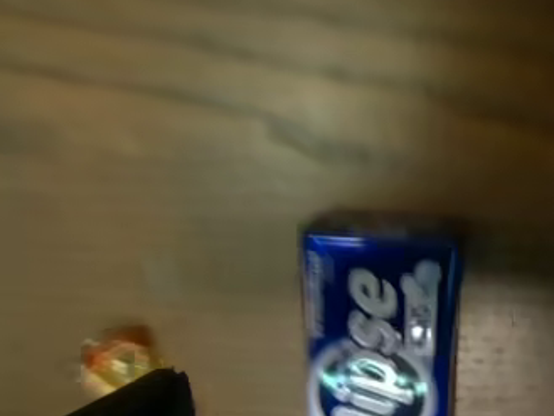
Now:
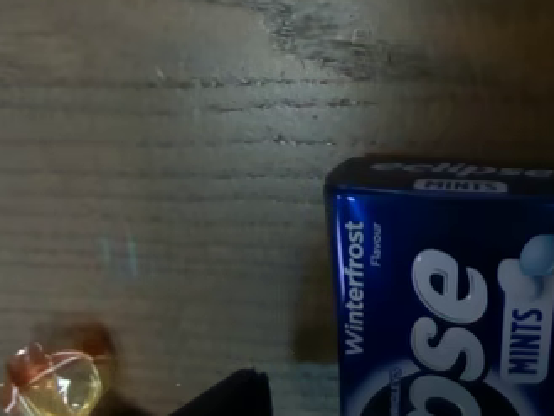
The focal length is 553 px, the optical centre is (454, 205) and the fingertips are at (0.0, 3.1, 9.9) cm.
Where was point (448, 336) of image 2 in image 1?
[372, 323]
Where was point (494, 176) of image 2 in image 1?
[401, 223]
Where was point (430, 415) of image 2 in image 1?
[363, 376]
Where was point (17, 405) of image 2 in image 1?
[86, 377]
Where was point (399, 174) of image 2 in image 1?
[344, 221]
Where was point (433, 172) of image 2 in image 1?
[366, 220]
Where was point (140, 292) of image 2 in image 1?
[173, 302]
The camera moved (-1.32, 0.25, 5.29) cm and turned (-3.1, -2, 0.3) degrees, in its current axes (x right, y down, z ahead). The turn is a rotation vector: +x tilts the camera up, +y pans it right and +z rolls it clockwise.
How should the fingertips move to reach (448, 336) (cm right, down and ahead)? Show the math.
Match in image 1: (372, 323)
Lens distortion: small
Without the rotation = (372, 323) rotated by (3.1, 2, -0.3) degrees = (393, 292)
Disparity in x = 393 - 448 = -55 px
Pixels from centre = 393 - 454 = -61 px
Depth = (focal length × move right - pixels from centre × move ahead) / disparity = (553 × (-1.32) - (-61) × 5.29) / (-55) = (-729.96 - (-322.69)) / (-55) = -407.27 / (-55) = 7.4 cm
Right of the camera = (x - centre x) × depth / focal length = (448 - 454) × 7.4 / 553 = -0.1 cm
Down from the camera = (y - centre y) × depth / focal length = (336 - 205) × 7.4 / 553 = 1.8 cm
Offset = (right, down, depth) - fingertips = (-0.1, 1.8, 7.4) - (0.0, 3.1, 9.9) = (-0.1, -1.3, -2.5) cm
Between the fingers? no
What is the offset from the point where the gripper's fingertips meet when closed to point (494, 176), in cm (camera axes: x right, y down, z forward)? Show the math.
Match in image 1: (401, 223)
Lens distortion: small
Without the rotation = (401, 223) rotated by (3.1, 2, -0.3) degrees = (420, 193)
Disparity in x = 420 - 494 = -74 px
Pixels from centre = 420 - 454 = -34 px
Depth = (focal length × move right - pixels from centre × move ahead) / disparity = (553 × (-1.32) - (-34) × 5.29) / (-74) = (-729.96 - (-179.86)) / (-74) = -550.1 / (-74) = 7.4 cm
Right of the camera = (x - centre x) × depth / focal length = (494 - 454) × 7.4 / 553 = 0.5 cm
Down from the camera = (y - centre y) × depth / focal length = (176 - 205) × 7.4 / 553 = -0.4 cm
Offset = (right, down, depth) - fingertips = (0.5, -0.4, 7.4) - (0.0, 3.1, 9.9) = (0.5, -3.5, -2.5) cm
Between the fingers? no
